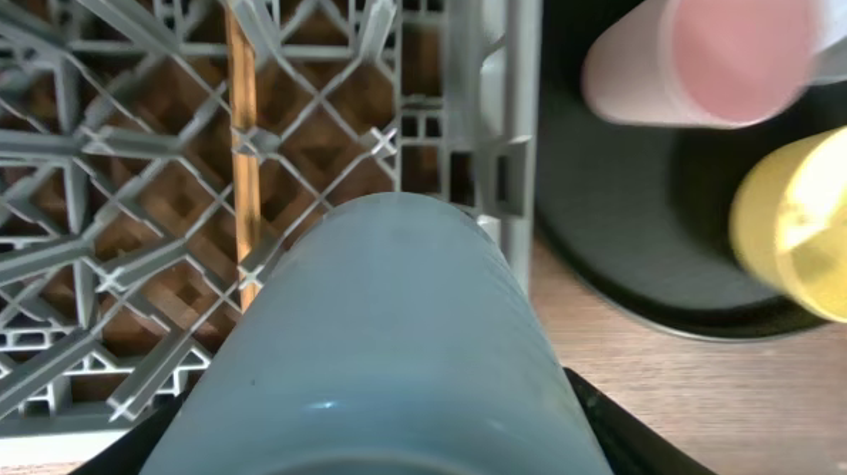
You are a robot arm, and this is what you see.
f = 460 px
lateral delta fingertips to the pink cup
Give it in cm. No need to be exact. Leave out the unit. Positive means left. -13
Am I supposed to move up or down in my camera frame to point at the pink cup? up
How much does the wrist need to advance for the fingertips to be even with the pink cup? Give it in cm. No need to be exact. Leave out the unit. 14
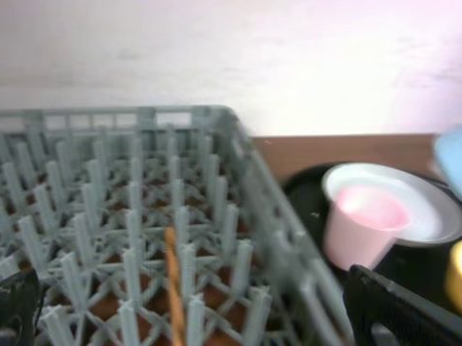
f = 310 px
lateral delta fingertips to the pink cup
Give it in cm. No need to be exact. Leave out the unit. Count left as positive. -17
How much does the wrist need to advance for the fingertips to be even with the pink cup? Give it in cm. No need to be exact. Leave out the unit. 20
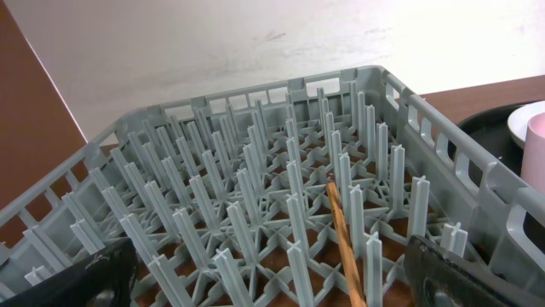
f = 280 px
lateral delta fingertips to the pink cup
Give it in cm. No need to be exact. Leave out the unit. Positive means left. -25
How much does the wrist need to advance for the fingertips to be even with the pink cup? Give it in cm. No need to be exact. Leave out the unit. 16
